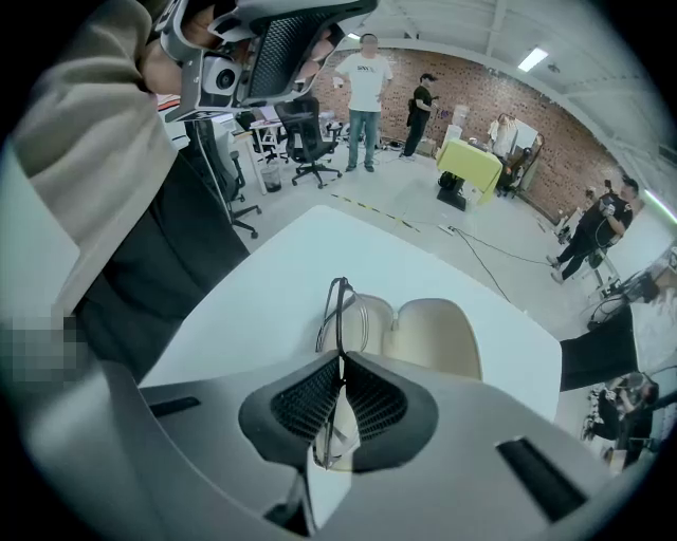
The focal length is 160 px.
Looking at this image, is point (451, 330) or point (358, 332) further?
point (358, 332)

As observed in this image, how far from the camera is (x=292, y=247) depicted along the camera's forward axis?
0.832ft

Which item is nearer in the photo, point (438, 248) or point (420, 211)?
point (438, 248)

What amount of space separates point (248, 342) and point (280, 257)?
0.134 meters

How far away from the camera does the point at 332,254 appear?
0.247m

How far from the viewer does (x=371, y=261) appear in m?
0.240

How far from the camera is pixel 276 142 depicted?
1.559 metres

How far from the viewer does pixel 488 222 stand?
1.620m

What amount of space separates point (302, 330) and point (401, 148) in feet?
13.987

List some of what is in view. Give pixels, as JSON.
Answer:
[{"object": "glasses case", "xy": [423, 330]}]

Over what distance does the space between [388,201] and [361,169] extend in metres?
0.940

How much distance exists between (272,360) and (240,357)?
4.2 cm

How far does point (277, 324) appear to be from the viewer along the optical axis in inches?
7.28

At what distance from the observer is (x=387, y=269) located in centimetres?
23.2

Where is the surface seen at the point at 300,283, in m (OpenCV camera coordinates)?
(-0.060, 0.013, 0.217)

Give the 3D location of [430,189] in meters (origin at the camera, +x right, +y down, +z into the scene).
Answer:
(1.211, -1.196, 1.925)

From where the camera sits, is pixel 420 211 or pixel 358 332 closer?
pixel 358 332

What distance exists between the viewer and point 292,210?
159.7 centimetres
